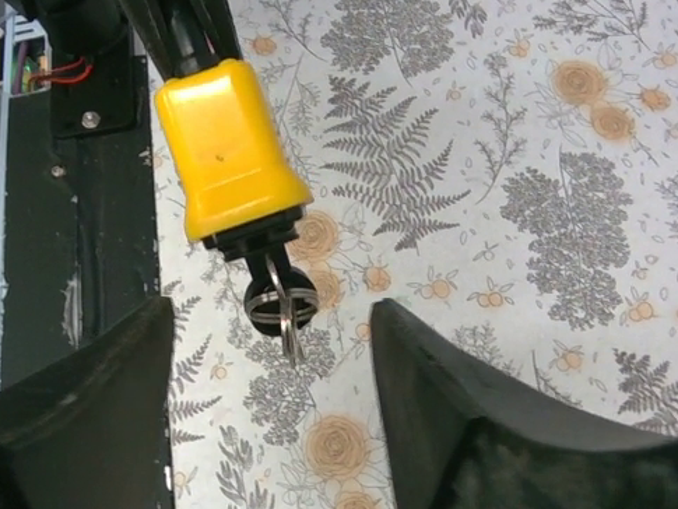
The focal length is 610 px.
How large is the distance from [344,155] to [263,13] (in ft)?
0.508

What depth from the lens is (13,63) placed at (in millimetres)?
497

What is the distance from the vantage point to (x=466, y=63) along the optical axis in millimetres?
487

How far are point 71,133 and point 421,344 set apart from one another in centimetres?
43.6

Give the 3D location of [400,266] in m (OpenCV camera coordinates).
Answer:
(0.042, 0.008, 0.434)

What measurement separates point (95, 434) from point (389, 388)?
6.4cm

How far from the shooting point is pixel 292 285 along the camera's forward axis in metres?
0.150

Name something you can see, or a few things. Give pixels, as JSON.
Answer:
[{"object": "key", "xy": [281, 299]}]

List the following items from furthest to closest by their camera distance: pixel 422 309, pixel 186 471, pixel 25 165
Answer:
1. pixel 25 165
2. pixel 422 309
3. pixel 186 471

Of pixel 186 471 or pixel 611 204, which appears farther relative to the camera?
pixel 611 204

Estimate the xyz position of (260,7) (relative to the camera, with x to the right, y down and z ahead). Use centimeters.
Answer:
(-6.8, -21.3, 51.0)

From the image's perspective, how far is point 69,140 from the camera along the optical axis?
467 millimetres

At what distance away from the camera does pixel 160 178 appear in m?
0.458

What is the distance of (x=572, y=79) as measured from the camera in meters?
0.480

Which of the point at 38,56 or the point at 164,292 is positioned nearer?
the point at 164,292

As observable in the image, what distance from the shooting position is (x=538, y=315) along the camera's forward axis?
422 mm

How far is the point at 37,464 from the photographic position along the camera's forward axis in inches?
2.49

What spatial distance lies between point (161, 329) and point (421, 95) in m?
0.389
